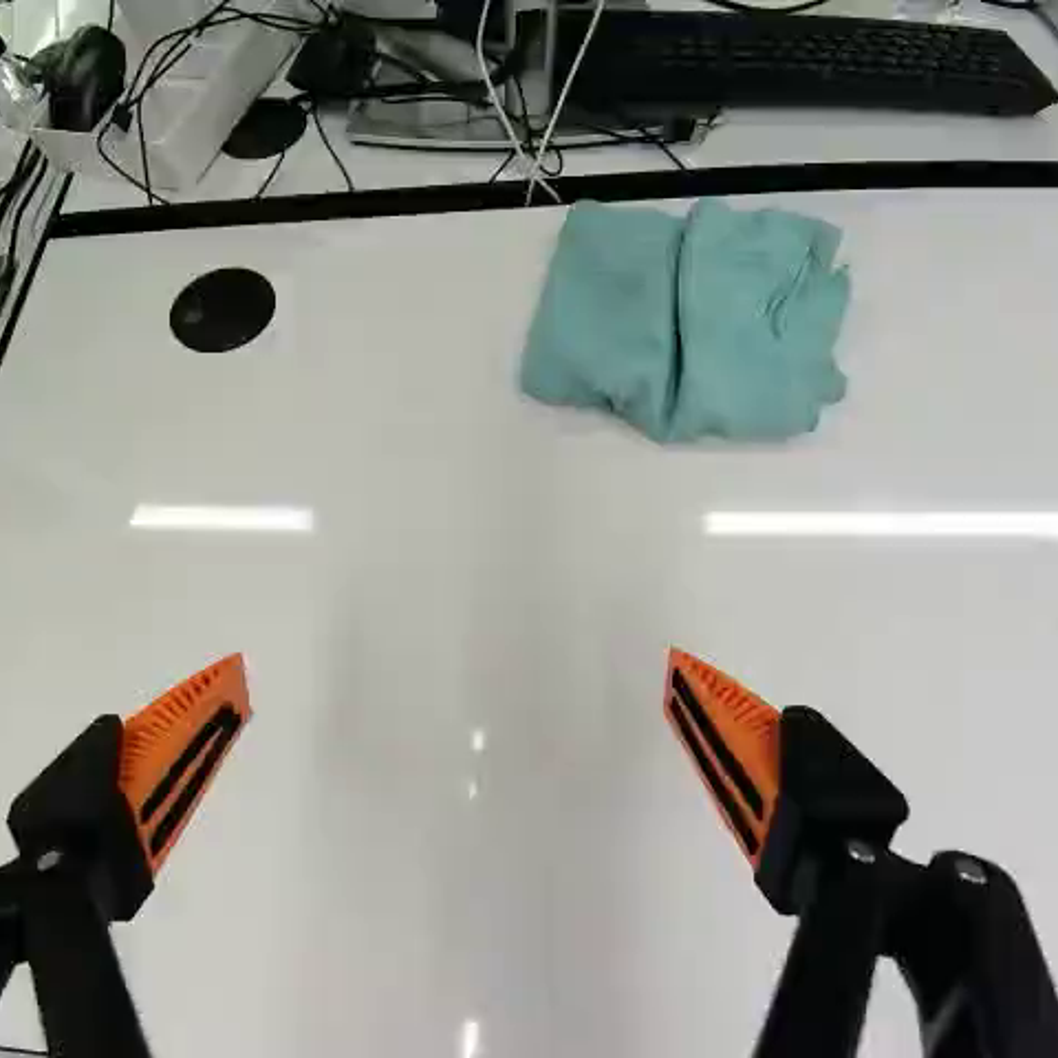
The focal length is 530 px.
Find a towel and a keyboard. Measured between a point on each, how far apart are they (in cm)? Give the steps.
Towel: at (686, 322), depth ~ 36.7 cm
Keyboard: at (832, 62), depth ~ 43.8 cm
Gap across the image ~ 31.1 cm
Depth gap = 43.8 - 36.7 = 7.1 cm
Straight-line distance = sqrt(gap across the image**2 + depth gap**2) = sqrt(31.1**2 + 7.1**2) = 31.9 cm
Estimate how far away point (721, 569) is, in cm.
33.1
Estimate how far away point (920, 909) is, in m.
0.100
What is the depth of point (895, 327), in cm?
38.3
